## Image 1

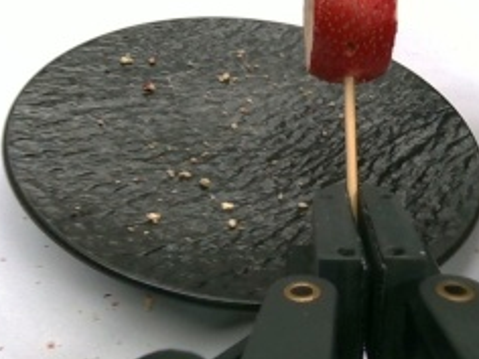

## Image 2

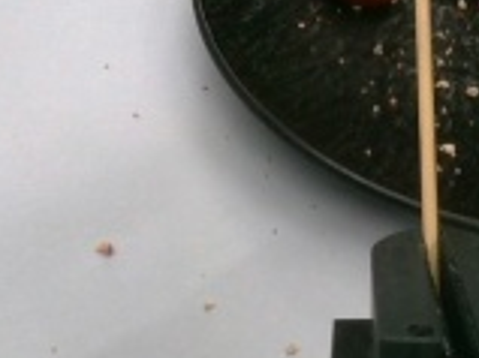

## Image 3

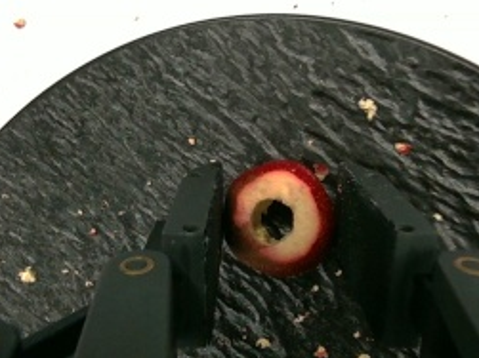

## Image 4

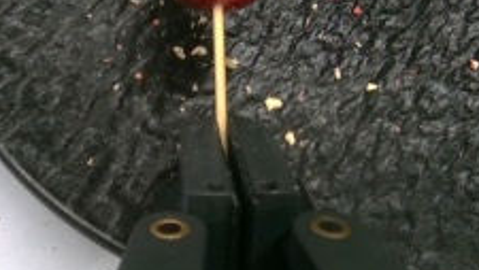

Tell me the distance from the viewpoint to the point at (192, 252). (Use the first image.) approximately 15.3 centimeters
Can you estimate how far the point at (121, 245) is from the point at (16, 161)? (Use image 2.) approximately 4.3 centimeters
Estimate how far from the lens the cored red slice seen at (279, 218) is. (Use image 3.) approximately 8.8 centimeters
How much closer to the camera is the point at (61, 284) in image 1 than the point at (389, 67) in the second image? 4.4 centimeters
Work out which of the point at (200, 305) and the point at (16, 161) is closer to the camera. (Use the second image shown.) the point at (200, 305)
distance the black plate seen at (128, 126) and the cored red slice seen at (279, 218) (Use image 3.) approximately 6.0 centimeters
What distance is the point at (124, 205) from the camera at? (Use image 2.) approximately 18.8 centimeters
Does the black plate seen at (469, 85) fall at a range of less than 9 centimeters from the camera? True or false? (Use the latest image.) false
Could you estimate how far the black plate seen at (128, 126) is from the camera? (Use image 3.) approximately 12.4 centimeters
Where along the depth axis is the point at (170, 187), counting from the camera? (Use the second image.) approximately 19.1 centimeters
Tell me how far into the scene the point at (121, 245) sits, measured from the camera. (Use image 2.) approximately 18.0 centimeters
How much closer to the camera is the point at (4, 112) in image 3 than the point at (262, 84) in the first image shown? 9.8 centimeters
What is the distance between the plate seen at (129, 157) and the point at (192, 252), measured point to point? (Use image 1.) approximately 6.1 centimeters
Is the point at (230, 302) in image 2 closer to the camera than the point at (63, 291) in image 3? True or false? false
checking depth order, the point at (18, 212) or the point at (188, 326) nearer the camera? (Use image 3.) the point at (188, 326)
